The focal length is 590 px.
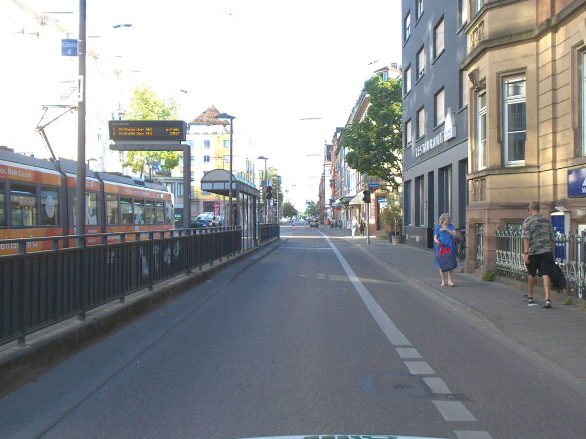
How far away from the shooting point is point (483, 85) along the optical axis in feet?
49.8

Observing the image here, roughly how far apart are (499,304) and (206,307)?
5110mm

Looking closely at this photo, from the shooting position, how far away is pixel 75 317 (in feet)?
21.4

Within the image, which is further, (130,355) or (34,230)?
(34,230)

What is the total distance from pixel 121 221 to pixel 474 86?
15445mm

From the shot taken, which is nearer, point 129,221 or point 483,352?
point 483,352

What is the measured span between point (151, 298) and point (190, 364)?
312cm

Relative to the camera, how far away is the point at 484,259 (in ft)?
50.4

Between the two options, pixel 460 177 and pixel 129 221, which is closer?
pixel 460 177

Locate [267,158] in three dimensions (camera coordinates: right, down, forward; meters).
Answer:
(-1.41, -3.29, 33.29)

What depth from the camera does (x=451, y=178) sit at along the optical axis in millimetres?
23234

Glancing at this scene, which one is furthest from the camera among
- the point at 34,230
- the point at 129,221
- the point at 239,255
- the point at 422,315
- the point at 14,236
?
the point at 129,221

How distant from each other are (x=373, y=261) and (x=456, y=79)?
7053mm

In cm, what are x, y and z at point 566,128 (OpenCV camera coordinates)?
(586, -185, 1243)

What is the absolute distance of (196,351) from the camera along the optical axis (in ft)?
23.1

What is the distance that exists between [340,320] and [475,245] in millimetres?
7815

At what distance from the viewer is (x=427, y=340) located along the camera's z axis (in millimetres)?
7812

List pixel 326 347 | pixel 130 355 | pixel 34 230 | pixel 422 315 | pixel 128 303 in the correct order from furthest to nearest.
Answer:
pixel 34 230
pixel 422 315
pixel 128 303
pixel 326 347
pixel 130 355

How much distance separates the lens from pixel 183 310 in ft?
32.8

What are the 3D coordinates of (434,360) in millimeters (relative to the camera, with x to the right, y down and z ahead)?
(1611, 1529, 6672)

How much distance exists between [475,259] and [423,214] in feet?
44.4

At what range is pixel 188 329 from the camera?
27.9ft

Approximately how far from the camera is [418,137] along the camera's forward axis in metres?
28.0
